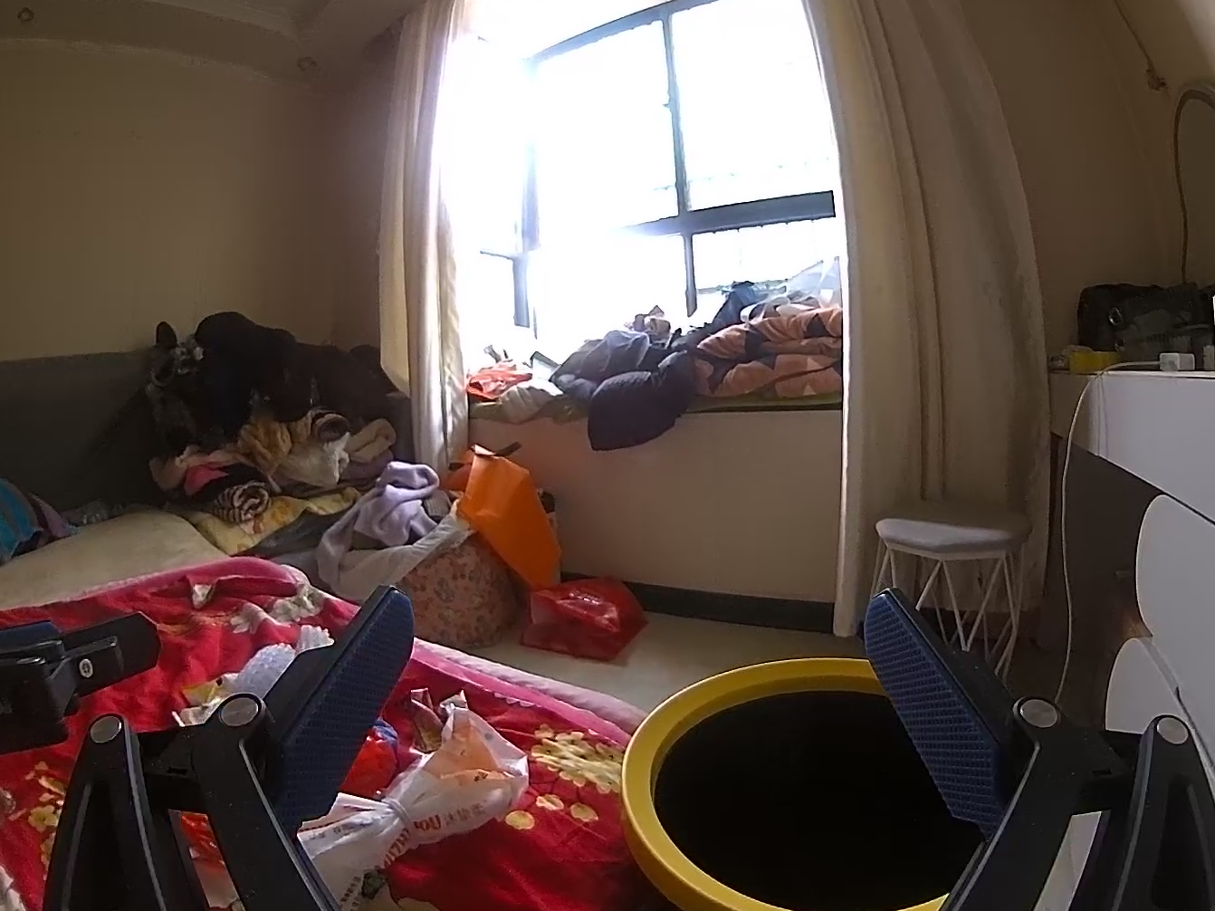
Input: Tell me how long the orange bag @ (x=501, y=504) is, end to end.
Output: 0.40 m
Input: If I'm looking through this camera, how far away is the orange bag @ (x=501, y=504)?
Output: 1.57 m
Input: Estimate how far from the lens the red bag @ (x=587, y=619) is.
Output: 1.49 m
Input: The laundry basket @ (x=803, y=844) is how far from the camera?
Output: 0.37 m
